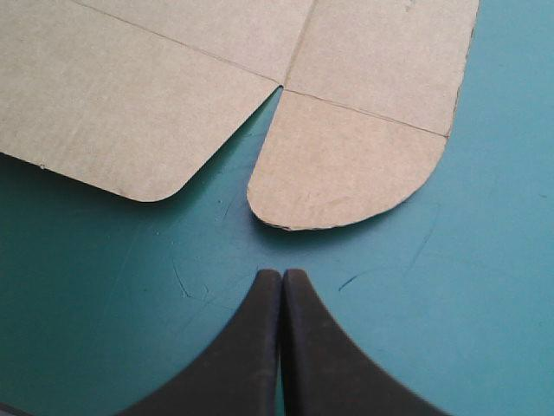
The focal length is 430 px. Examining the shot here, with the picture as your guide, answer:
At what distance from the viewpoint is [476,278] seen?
21.4cm

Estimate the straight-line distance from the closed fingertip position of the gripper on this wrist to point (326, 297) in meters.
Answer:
0.093

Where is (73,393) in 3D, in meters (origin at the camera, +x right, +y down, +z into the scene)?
(-0.091, 0.093, 0.194)

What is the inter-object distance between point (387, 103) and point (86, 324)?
0.194 meters

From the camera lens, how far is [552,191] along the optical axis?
229mm

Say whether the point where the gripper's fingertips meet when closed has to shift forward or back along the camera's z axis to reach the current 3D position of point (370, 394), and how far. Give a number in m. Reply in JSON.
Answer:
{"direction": "back", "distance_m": 0.057}

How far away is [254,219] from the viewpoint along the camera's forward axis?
22.2 cm

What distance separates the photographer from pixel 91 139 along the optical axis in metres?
0.226

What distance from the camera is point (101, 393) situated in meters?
0.194

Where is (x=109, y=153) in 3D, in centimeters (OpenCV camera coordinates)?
(-8.6, -1.8, 22.3)

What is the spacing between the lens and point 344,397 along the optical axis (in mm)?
64

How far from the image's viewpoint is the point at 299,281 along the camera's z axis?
10.9 centimetres

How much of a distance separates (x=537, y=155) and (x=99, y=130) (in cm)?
23.7

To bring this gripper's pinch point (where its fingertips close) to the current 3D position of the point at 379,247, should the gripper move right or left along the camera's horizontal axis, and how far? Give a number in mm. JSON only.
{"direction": "right", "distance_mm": 51}

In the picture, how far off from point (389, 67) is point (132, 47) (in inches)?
5.88

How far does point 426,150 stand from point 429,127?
0.014 meters

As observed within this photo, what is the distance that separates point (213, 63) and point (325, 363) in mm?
206

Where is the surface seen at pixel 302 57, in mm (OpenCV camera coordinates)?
(16, -77, 253)

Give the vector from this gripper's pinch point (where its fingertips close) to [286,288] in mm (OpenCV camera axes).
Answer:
(1, -8, -18)

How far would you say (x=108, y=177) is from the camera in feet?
0.712

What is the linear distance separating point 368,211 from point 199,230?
0.284 feet

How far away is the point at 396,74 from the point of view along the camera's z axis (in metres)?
0.250
